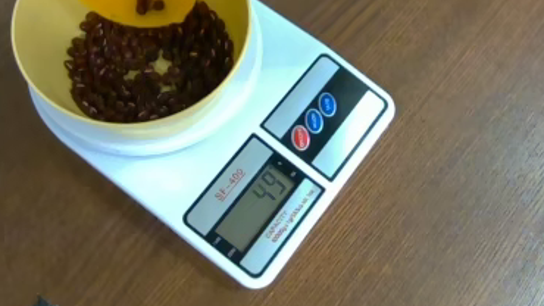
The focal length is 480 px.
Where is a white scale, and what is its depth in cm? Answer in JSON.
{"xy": [238, 181], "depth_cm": 28.3}
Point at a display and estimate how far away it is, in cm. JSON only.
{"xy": [259, 203], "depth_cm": 28.2}
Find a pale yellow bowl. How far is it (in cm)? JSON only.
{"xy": [49, 12], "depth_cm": 26.4}
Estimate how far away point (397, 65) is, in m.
0.340
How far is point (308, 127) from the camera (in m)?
0.299
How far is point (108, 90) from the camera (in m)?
0.275
